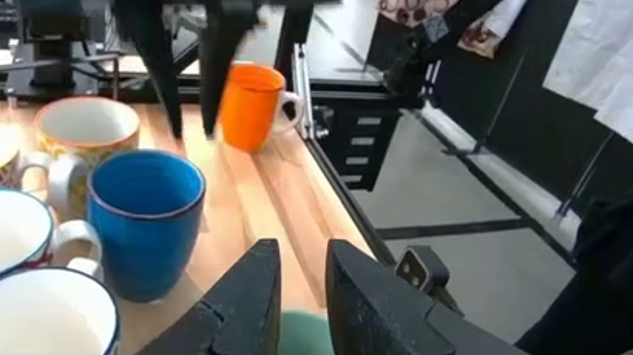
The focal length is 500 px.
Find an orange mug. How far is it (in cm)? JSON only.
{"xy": [253, 99], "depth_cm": 65.5}
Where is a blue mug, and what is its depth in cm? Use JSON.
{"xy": [144, 184], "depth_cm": 41.3}
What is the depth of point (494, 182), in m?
2.565
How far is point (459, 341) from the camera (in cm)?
6.3
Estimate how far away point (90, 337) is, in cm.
26.3
